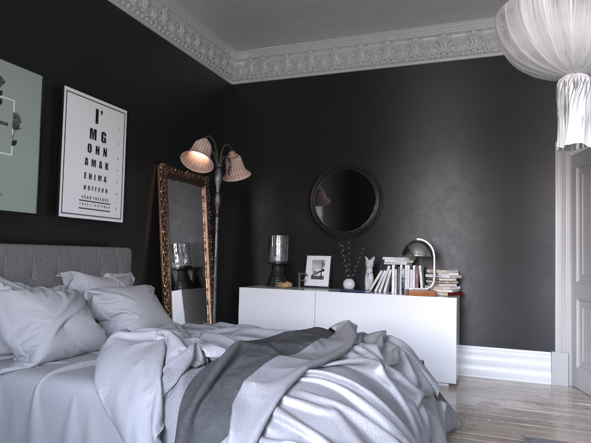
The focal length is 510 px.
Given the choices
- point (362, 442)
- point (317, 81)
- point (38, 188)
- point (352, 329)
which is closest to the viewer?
point (362, 442)

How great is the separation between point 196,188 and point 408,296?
2.68m

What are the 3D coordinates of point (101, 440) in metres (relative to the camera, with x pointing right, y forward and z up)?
(-0.98, 2.58, -1.05)

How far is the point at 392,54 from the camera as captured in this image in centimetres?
602

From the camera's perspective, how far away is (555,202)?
536 cm

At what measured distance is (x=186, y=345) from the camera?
2906mm

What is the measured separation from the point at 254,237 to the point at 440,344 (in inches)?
106

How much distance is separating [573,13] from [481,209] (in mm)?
3417

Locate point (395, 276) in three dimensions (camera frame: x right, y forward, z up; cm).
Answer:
(109, 560, -48)

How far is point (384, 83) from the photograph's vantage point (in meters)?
6.09

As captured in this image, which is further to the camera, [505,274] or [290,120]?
[290,120]

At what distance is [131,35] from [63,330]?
3062mm

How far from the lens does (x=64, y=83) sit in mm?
4078

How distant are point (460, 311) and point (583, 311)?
119cm

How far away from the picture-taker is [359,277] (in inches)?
239

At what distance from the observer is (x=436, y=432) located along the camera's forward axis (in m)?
3.15

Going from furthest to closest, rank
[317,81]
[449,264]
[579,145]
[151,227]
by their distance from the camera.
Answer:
[317,81] > [449,264] > [151,227] > [579,145]

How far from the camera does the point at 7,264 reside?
11.4 feet

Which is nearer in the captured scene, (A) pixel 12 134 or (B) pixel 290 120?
(A) pixel 12 134

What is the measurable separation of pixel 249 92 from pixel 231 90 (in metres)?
0.27

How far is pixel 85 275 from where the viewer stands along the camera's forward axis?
3969 millimetres

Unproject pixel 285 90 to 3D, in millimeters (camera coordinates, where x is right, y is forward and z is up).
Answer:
(-122, 6542, 1810)

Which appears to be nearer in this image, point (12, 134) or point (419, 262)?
point (12, 134)
